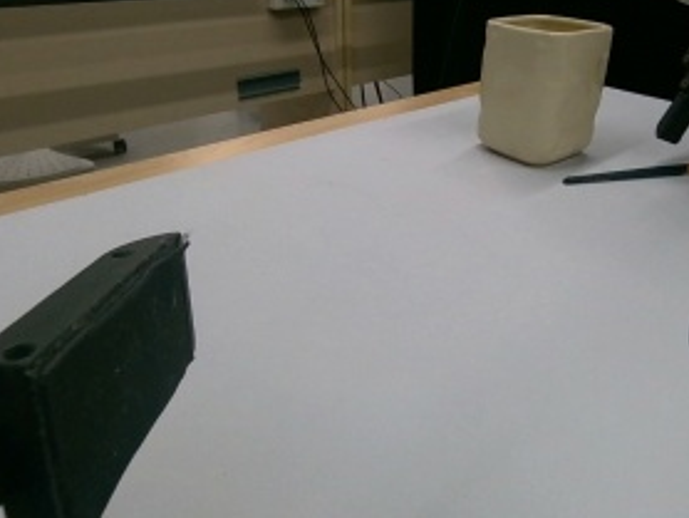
1. Of the two sideways gaps around the cup, is the gap to the left border the larger one? Answer in JSON.
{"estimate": "yes"}
2. Which half of the photo would you search to find the cup, right or left? Answer in JSON.
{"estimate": "right"}
